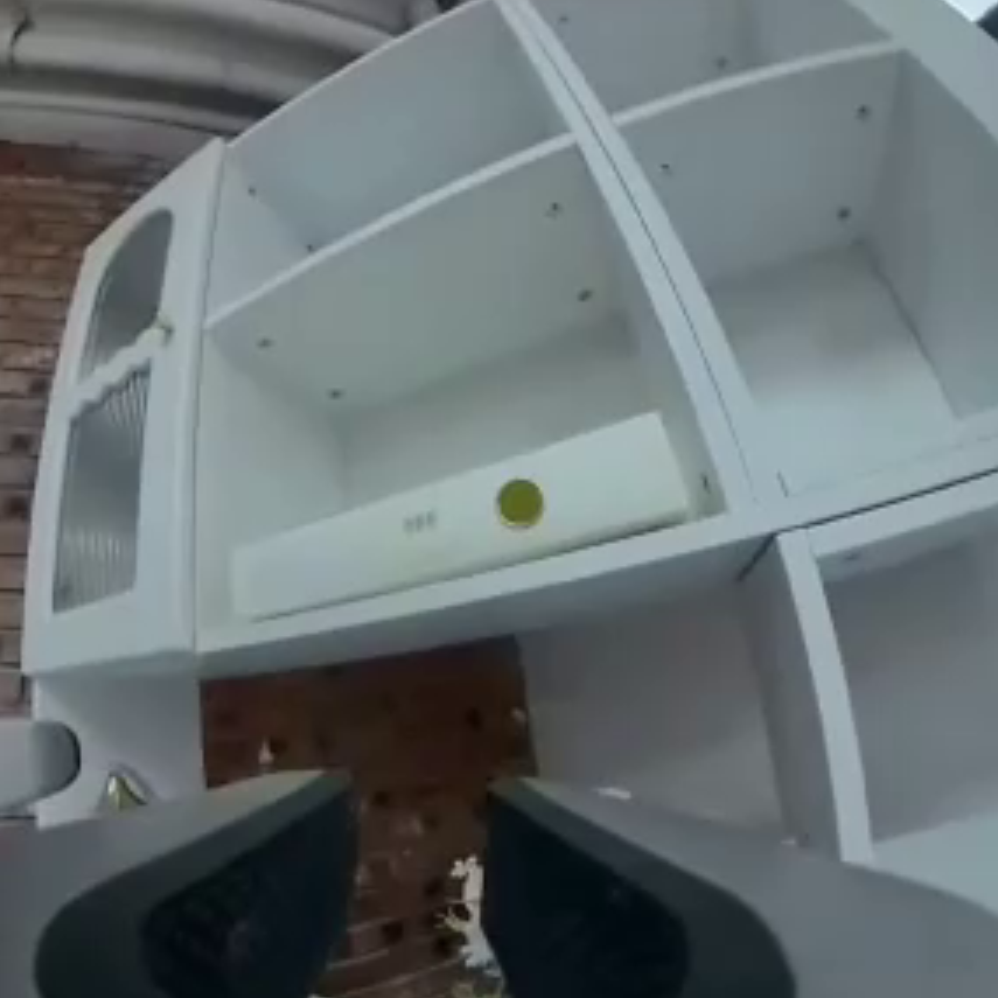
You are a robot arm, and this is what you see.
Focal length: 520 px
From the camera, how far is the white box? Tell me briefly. Approximately 0.302 m.
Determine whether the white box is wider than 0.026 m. Yes.
